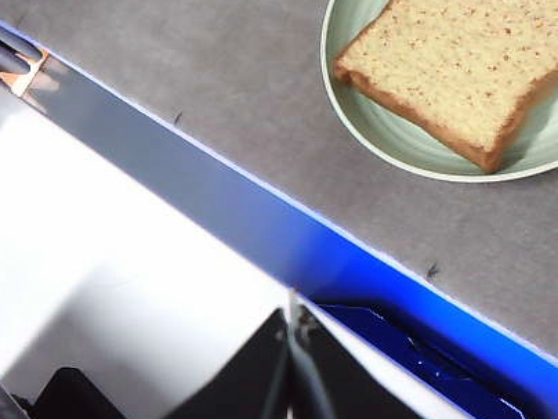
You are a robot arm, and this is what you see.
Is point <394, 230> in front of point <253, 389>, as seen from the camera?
nope
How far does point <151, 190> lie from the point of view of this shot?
441 millimetres or so.
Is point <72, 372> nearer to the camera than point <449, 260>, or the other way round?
That would be point <449, 260>.
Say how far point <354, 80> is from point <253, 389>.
Roughly 293 millimetres.
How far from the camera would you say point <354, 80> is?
About 364 millimetres from the camera.
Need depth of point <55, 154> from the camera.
Point <55, 154> sits about 486 millimetres away.
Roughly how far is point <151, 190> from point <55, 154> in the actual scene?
Somewhere around 98 millimetres.
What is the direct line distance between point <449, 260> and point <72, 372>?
Straight line: 256 millimetres.
